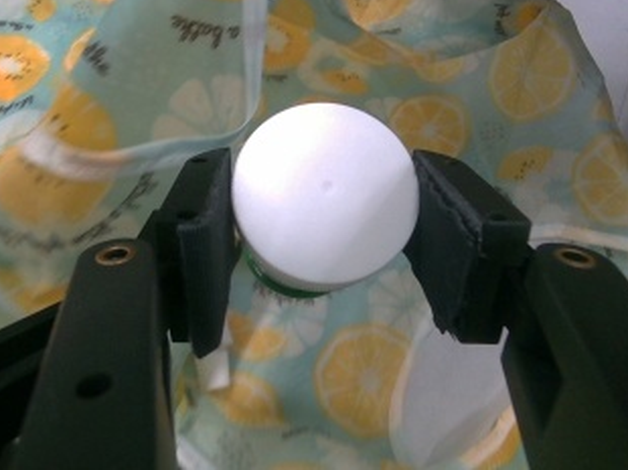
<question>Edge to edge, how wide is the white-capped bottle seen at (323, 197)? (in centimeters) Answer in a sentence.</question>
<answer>From the image, the width of the white-capped bottle seen at (323, 197) is estimated at 3.7 centimeters.</answer>
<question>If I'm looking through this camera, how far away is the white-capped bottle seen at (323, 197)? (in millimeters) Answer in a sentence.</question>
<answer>Along the camera's viewing axis, the white-capped bottle seen at (323, 197) is 85 millimeters out.</answer>
